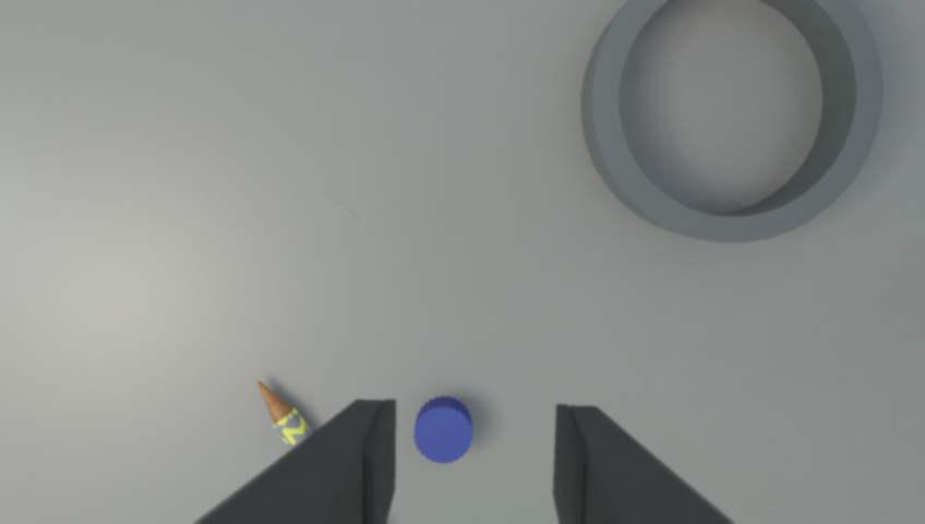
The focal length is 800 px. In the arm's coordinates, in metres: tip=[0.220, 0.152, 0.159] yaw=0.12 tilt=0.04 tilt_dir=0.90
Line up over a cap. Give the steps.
Cap: at (443, 430)
Spot straight below the gripper: (467, 299)
Gap right in the image ≈ -0.007 m
Gap up in the image ≈ -0.043 m
Image right, in the arm's axes = (cos(yaw), sin(yaw)) = (cos(0.12), sin(0.12)) = (0.993, 0.120)
Image up, in the arm's axes = (-sin(yaw), cos(yaw)) = (-0.120, 0.993)
Move = gap right * image right + gap up * image up = -0.007 * (0.993, 0.120) + (-0.043) * (-0.120, 0.993) = (-0.002, -0.044) m
Goal = tip + move = (0.220, 0.152) + (-0.002, -0.044) = (0.218, 0.108) m
Distance to move = sqrt((-0.002)^2 + (-0.044)^2) = 0.044 m
Already lined up (within 0.02 m)? 0.044 >= 0.02, so no
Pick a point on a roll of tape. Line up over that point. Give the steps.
Roll of tape: at (819, 170)
Spot straight below the gripper: (467, 299)
Gap right in the image ≈ 0.115 m
Gap up in the image ≈ 0.049 m
Image right, in the arm's axes = (cos(yaw), sin(yaw)) = (cos(0.12), sin(0.12)) = (0.993, 0.120)
Image up, in the arm's axes = (-sin(yaw), cos(yaw)) = (-0.120, 0.993)
Move = gap right * image right + gap up * image up = 0.115 * (0.993, 0.120) + 0.049 * (-0.120, 0.993) = (0.108, 0.062) m
Goal = tip + move = (0.220, 0.152) + (0.108, 0.062) = (0.328, 0.214) m
Distance to move = sqrt(0.108^2 + 0.062^2) = 0.125 m
Already lined up (within 0.02 m)? 0.125 >= 0.02, so no
